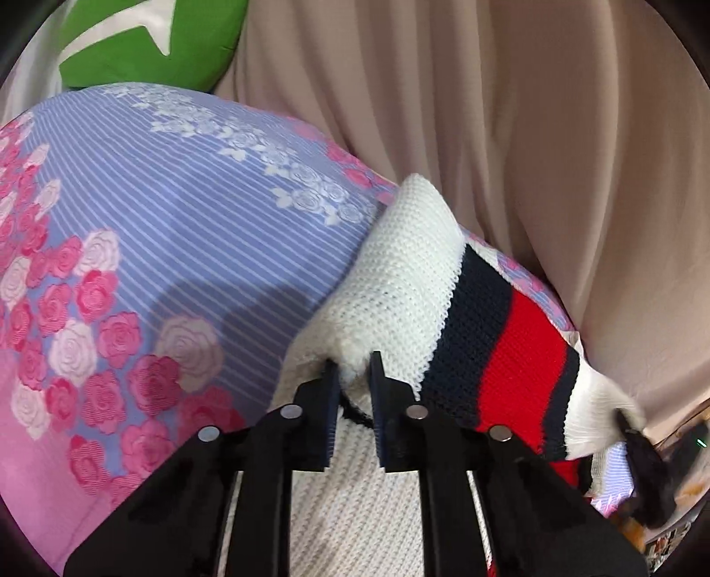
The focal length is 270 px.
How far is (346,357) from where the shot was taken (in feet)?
0.363

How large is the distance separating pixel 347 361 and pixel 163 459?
105mm

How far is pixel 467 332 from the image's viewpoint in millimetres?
152

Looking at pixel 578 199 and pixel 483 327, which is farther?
pixel 578 199

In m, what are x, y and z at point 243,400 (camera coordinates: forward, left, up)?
(0.119, 0.054, -0.055)

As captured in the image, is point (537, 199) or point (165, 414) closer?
point (165, 414)

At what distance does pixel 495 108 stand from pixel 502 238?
17.2 centimetres

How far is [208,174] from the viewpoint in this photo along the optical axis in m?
0.158

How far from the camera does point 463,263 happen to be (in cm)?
17.5

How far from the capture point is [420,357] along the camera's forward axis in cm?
13.1

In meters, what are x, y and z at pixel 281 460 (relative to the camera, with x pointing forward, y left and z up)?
(0.057, 0.018, -0.043)

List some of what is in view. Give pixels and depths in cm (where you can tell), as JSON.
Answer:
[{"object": "bed sheet", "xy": [186, 231], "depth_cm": 13.9}, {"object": "green cushion", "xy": [147, 40]}, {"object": "knitted sweater", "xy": [399, 284], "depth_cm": 13.9}]

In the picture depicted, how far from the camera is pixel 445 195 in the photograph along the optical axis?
12.32 inches

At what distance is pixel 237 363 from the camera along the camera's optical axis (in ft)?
0.413

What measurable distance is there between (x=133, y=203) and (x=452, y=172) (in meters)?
0.309

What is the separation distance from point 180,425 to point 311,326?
83 millimetres

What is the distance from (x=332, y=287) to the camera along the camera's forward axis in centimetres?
16.5

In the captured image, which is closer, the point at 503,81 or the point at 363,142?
the point at 503,81
